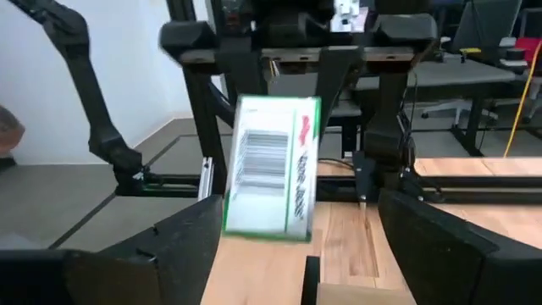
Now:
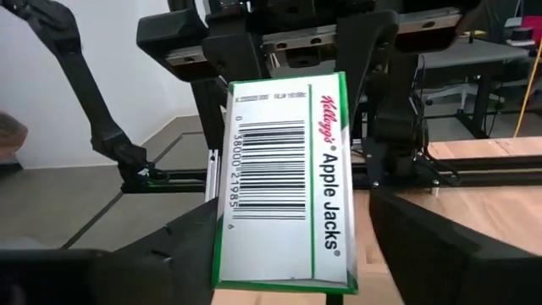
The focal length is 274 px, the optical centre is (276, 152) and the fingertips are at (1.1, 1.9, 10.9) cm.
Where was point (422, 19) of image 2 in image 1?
[385, 53]
